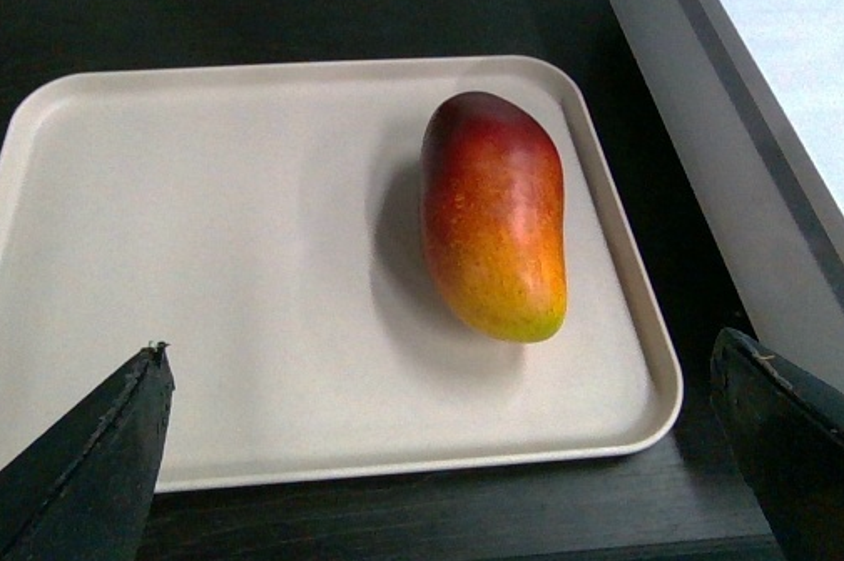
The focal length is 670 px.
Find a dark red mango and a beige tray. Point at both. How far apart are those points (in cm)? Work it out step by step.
Dark red mango: pixel (493, 214), depth ≈ 26.2 cm
Beige tray: pixel (194, 237), depth ≈ 31.9 cm
Difference in the image plane ≈ 13.3 cm
Depth difference = 31.9 - 26.2 = 5.7 cm
Distance = √(difference in the image plane² + depth difference²) = √(13.3² + 5.7²) = 14.5 cm
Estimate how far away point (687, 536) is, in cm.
24.9
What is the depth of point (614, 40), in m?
0.408
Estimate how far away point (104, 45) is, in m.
0.399
